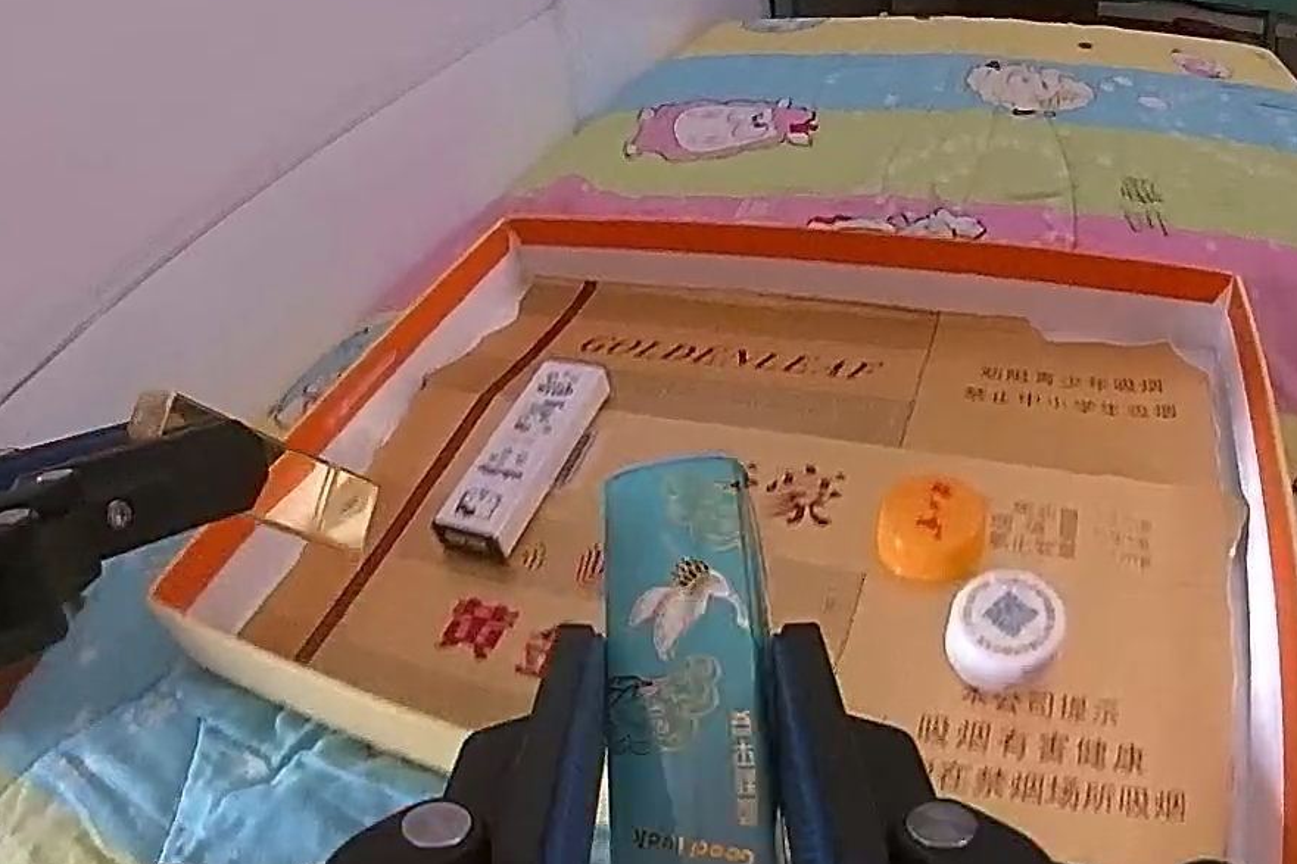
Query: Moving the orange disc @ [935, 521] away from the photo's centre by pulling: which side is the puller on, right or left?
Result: right
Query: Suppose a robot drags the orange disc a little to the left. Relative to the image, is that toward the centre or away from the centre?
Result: toward the centre
